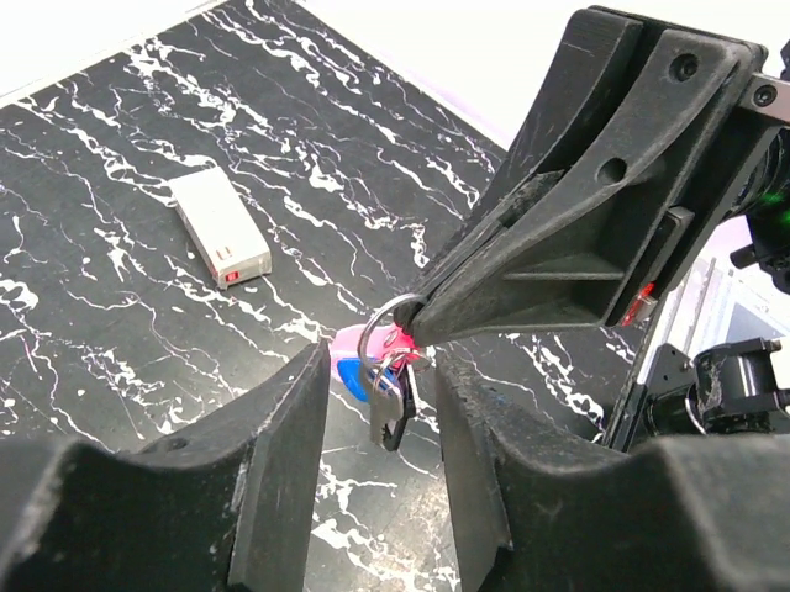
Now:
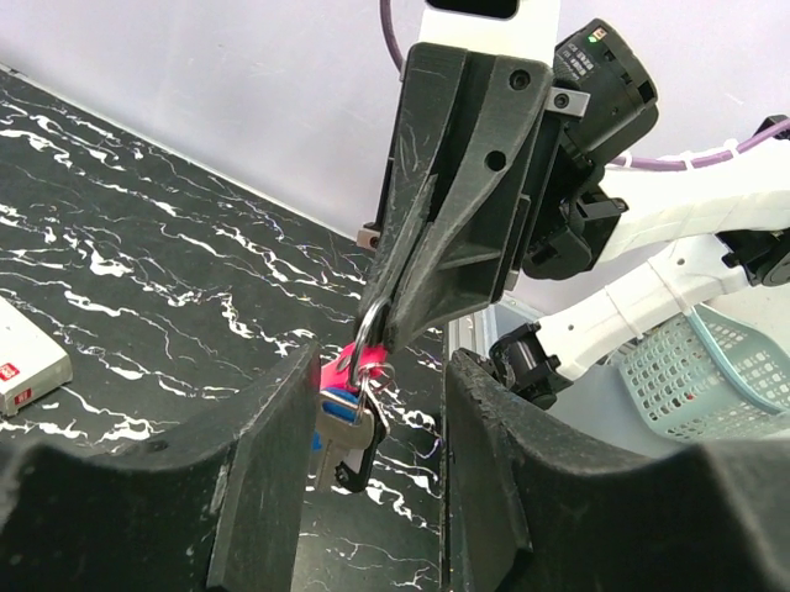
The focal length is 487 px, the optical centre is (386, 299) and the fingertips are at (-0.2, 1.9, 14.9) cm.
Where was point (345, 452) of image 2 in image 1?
[386, 417]
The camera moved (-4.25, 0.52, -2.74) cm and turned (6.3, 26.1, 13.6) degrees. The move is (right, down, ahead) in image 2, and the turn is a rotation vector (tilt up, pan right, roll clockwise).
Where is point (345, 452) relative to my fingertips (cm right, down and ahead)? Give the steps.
In image 1: (386, 417)
Lens distortion: small
Corrected for the turn = (386, 417) rotated by (-6.3, -26.1, -13.6) degrees = (186, 516)
Shift in x = 186 − 345 = -159 px
Pixels from centre = 186 − 386 = -200 px
Depth = (focal length × move right − pixels from centre × move ahead) ÷ shift = (487 × (-4.25) − (-200) × (-2.74)) ÷ (-159) = (-2069.75 − 548) ÷ (-159) = -2617.75 ÷ (-159) = 16.5 cm
Right of the camera = (x − centre x) × depth ÷ focal length = (345 − 386) × 16.5 ÷ 487 = -1.4 cm
Down from the camera = (y − centre y) × depth ÷ focal length = (452 − 299) × 16.5 ÷ 487 = 5.2 cm
From the fingertips = (right, down, depth) − fingertips = (-1.4, 5.2, 16.5) − (-0.2, 1.9, 14.9) = (-1.2, 3.3, 1.6) cm
Between the fingers? no
